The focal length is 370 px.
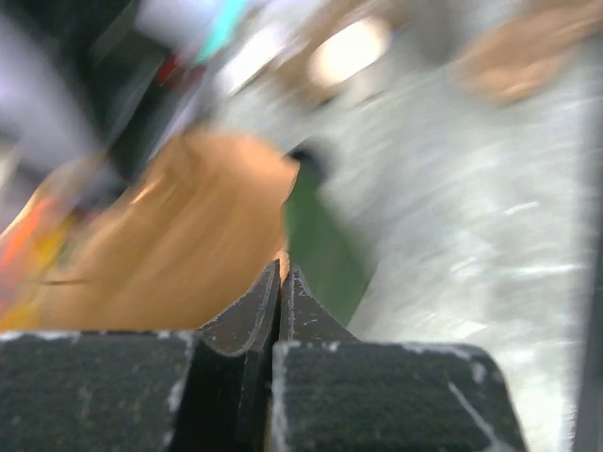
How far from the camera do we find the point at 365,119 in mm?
642

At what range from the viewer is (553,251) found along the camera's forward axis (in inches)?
18.22

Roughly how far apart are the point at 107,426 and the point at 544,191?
57.3 cm

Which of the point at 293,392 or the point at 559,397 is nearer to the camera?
the point at 293,392

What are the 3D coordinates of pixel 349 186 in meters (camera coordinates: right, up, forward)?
(0.082, 0.069, 0.619)

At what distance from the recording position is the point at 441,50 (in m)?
0.589

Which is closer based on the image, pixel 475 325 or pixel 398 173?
pixel 475 325

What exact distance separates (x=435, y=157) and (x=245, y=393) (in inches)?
22.53

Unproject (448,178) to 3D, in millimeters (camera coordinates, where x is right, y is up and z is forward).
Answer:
(222, 74, 548)

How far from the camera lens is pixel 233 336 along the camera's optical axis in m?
0.077

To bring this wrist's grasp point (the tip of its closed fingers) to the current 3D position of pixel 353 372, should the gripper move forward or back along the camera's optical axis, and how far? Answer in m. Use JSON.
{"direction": "back", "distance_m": 0.117}

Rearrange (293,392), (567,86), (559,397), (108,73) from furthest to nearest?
(567,86), (559,397), (108,73), (293,392)

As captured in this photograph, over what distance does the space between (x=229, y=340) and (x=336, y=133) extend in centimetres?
62.1

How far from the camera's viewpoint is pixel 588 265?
17.45 inches

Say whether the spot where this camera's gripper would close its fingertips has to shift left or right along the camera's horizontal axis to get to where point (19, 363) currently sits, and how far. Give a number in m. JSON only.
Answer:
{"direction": "left", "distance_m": 0.019}

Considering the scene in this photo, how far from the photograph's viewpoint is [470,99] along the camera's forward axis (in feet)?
1.860

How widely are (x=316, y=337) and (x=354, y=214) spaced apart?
0.531 meters

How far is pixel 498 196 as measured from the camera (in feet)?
1.674

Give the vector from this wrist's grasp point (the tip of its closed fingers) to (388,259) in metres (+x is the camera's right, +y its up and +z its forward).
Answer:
(0.139, -0.029, 0.405)

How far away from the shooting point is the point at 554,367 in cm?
43.0

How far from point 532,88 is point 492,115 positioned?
70mm

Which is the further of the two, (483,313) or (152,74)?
(483,313)

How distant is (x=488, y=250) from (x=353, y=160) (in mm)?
256

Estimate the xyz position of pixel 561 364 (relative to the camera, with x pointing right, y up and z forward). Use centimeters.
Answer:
(30.6, -16.0, 42.8)

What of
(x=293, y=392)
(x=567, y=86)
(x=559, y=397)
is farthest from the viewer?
(x=567, y=86)

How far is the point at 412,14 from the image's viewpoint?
62.2 centimetres

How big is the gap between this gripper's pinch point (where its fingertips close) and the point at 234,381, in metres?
0.101
